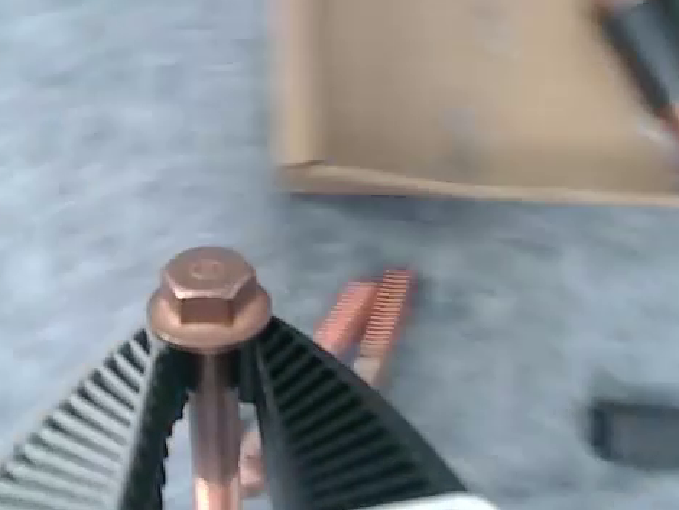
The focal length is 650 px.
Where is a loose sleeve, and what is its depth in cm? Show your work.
Pixel: (656, 434)
Opposite edges: (655, 469), (660, 400)
Size in the image = √((660 - 655)² + (469 - 400)²) = 69 px
Actual size ≈ 2.0 cm
Distance = focal length × actual size / size in the image = 650 × 2.0 / 69 = 18.8 cm
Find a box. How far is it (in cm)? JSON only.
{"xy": [442, 45], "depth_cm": 20.8}
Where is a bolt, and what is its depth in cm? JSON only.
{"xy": [211, 304], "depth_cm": 10.8}
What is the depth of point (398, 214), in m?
0.201
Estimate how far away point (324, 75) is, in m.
0.206
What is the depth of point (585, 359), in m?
0.193
